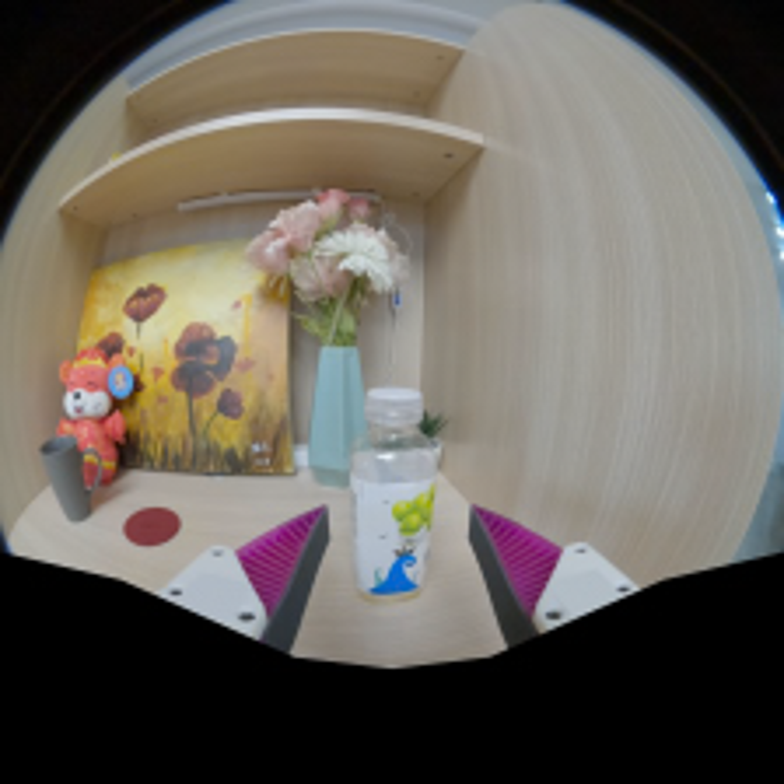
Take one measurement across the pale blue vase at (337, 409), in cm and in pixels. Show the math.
Physical size ≈ 19.4 cm
Edge pixels: (337, 348), (337, 484)
Size in pixels = 484 − 348 = 136 px
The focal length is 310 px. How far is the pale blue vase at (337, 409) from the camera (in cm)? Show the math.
Depth = focal length × physical size / size in pixels = 310 × 19.4 / 136 = 44.2 cm
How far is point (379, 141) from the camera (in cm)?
31.1
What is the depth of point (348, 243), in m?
0.353
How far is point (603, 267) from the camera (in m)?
0.170
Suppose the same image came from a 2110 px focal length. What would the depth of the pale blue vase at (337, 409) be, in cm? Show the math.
Depth = focal length × physical size / size in pixels = 2110 × 19.4 / 136 = 301.0 cm
